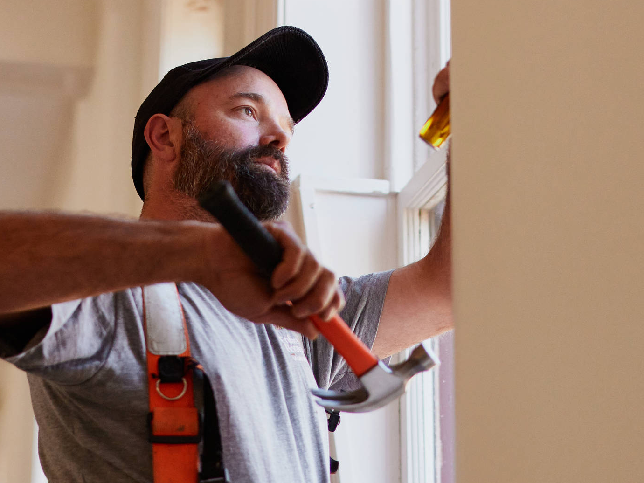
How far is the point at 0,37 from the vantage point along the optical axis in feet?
14.4

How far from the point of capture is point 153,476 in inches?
52.6

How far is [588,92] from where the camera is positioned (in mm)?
798

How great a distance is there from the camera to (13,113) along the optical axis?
5152mm

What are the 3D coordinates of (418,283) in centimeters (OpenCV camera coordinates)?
(14, 6, 166)

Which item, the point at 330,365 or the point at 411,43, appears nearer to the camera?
the point at 330,365

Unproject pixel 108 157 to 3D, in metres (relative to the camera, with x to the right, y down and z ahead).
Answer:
(-0.77, -0.30, 3.94)

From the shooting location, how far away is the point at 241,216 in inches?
37.0

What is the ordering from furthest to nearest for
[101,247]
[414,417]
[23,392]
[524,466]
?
[23,392]
[414,417]
[101,247]
[524,466]

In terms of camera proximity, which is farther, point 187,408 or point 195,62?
point 195,62

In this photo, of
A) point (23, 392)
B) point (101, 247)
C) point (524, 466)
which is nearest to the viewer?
point (524, 466)

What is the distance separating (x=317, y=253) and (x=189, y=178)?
38 cm

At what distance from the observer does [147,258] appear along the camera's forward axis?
1.03 metres

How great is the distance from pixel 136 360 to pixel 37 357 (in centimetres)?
19

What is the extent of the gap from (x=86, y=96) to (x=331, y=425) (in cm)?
347

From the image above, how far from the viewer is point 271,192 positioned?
168 centimetres

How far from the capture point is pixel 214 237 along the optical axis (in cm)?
102

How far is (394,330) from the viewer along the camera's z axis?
171cm

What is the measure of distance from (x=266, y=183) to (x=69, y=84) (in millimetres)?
3118

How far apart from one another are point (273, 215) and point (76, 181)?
346 cm

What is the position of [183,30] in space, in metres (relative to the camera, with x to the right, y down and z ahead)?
(-0.48, -0.74, 3.78)

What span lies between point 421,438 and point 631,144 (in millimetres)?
1398

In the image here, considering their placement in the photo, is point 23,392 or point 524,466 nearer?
point 524,466
